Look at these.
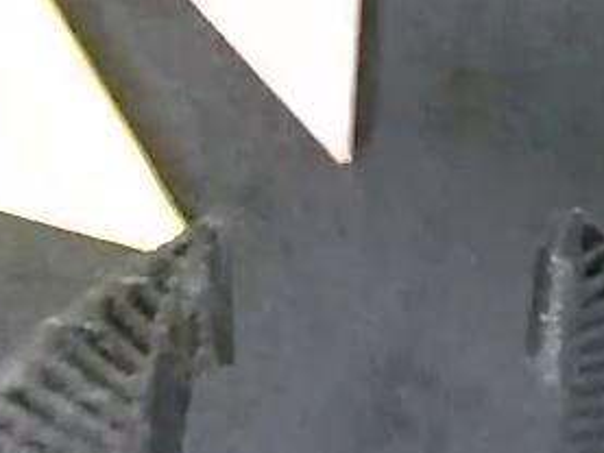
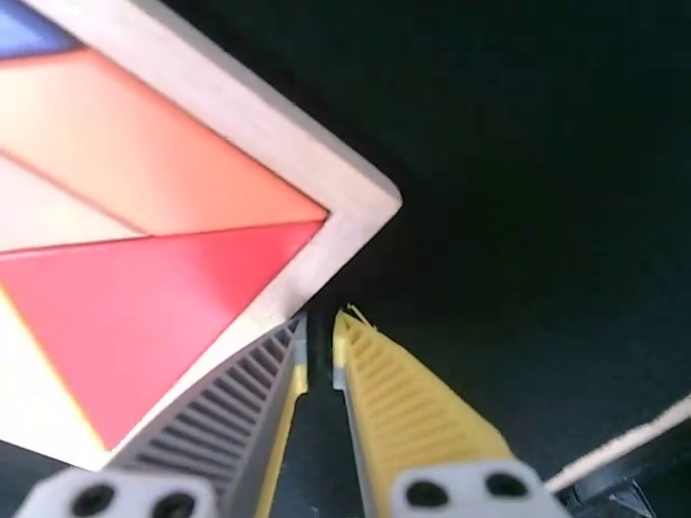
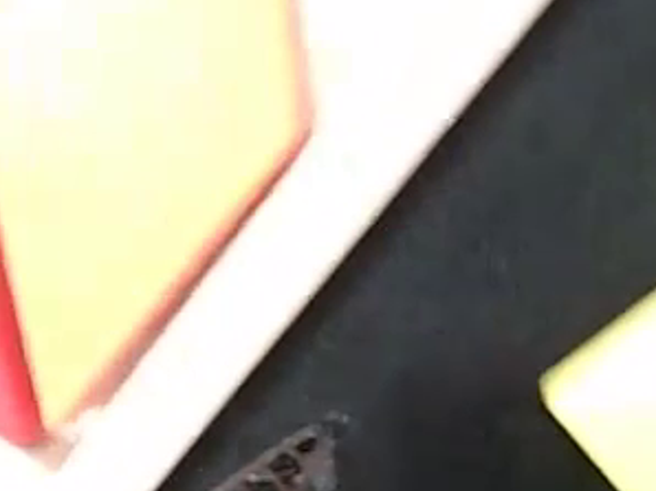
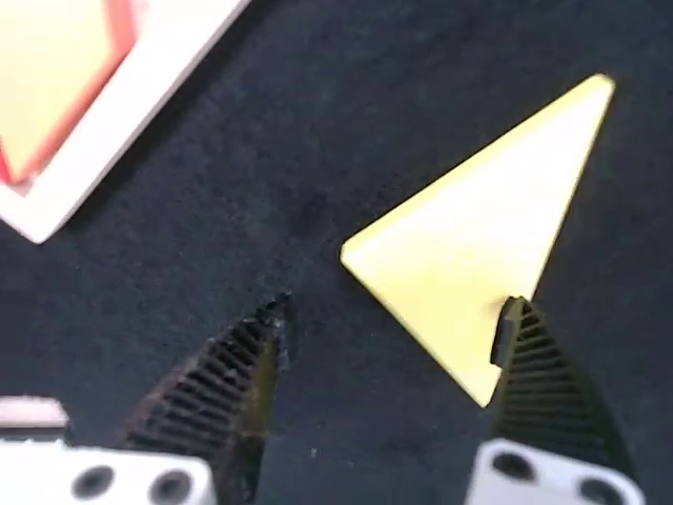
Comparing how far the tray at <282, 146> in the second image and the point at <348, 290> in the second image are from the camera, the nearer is the tray at <282, 146> in the second image.
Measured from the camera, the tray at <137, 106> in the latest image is 0.108 m away.
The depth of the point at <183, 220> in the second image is 0.107 m.
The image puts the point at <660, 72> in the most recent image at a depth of 0.100 m.
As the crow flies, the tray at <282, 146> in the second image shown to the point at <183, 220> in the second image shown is 0.029 m.
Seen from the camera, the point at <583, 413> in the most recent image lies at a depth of 0.084 m.
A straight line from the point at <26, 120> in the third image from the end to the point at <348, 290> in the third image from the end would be 0.075 m long.
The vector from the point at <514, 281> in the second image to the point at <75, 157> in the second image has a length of 0.100 m.
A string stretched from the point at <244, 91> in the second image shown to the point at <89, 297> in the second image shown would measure 0.066 m.
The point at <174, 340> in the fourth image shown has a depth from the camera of 0.163 m.
